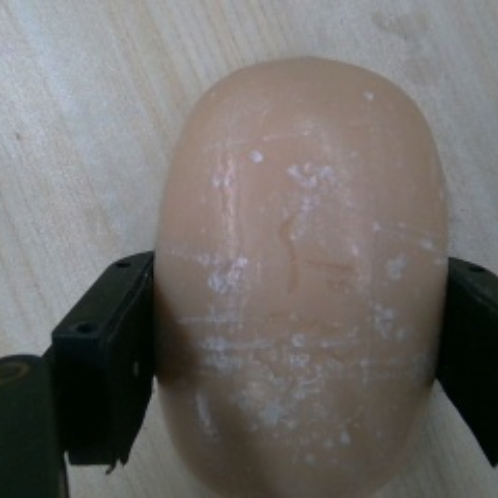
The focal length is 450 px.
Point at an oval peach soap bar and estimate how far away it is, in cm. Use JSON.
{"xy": [301, 268], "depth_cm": 6.9}
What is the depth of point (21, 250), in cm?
10.7
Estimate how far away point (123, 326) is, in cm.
6.9
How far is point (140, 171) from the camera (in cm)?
10.6
